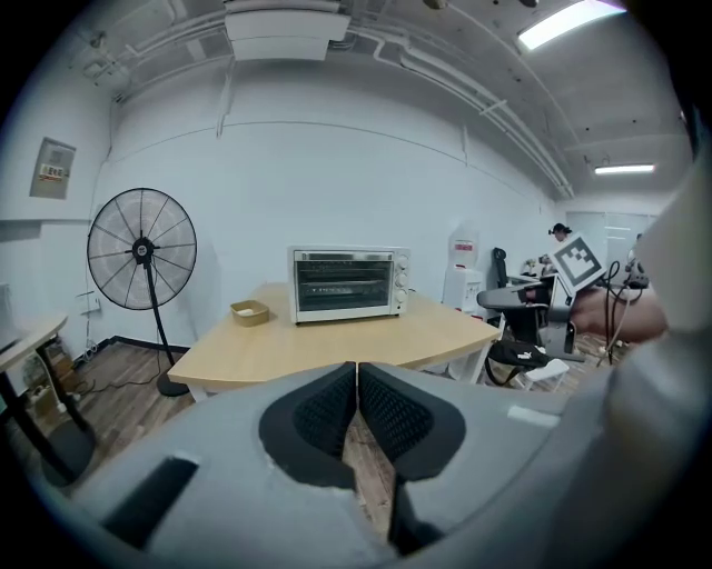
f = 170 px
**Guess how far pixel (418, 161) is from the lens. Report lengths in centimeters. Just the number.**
143.6

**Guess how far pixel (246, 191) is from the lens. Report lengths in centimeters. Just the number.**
110.9

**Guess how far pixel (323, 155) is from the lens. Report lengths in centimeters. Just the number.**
121.1

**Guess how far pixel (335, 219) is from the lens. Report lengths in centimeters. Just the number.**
133.5

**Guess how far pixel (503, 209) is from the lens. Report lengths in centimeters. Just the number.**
186.2

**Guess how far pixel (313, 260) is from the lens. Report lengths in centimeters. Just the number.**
51.3

